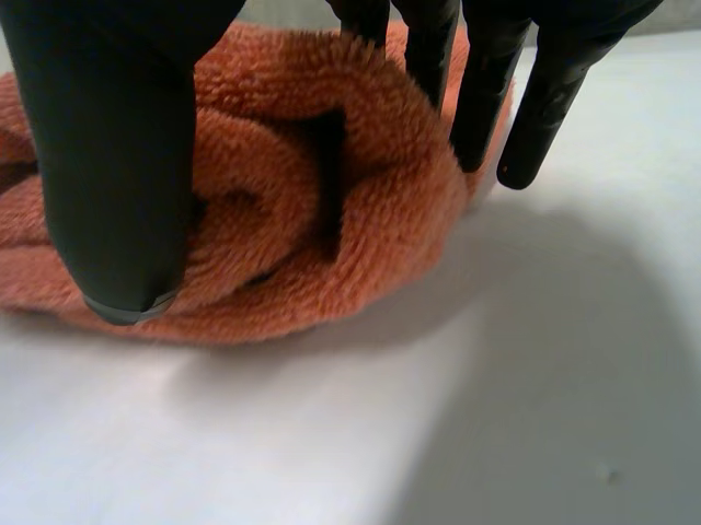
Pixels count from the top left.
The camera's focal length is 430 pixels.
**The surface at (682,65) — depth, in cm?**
roughly 33.6 cm

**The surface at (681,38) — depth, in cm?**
roughly 45.4 cm

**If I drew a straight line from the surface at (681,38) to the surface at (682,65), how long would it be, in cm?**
roughly 16.9 cm

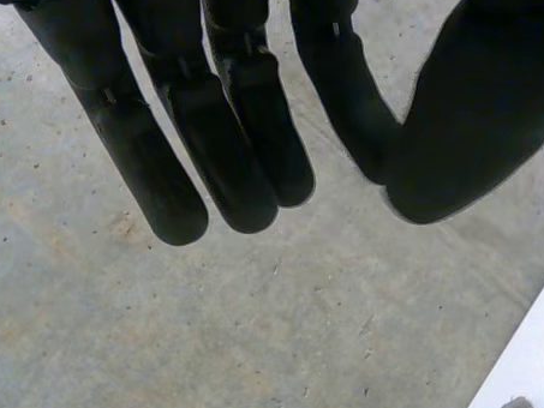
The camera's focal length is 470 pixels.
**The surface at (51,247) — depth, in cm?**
roughly 49.0 cm

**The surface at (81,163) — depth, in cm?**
roughly 52.3 cm

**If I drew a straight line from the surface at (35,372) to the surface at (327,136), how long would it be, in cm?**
roughly 39.9 cm

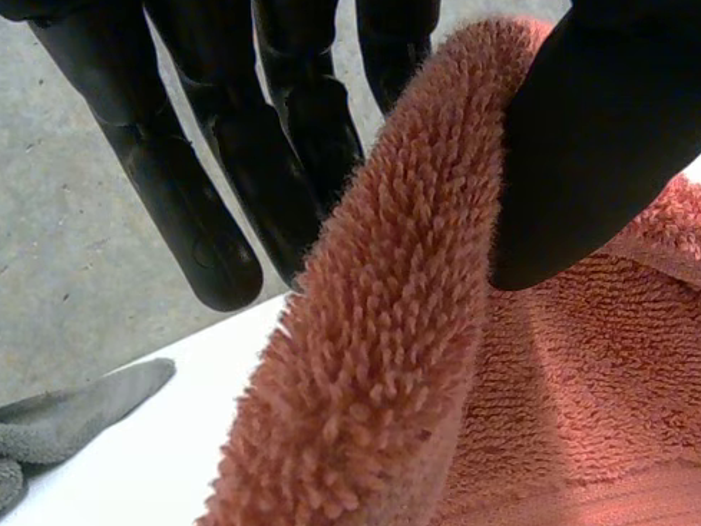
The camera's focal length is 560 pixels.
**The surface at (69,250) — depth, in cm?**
roughly 63.6 cm

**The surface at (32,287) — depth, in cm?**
roughly 62.4 cm

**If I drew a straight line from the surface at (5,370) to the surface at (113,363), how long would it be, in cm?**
roughly 10.9 cm

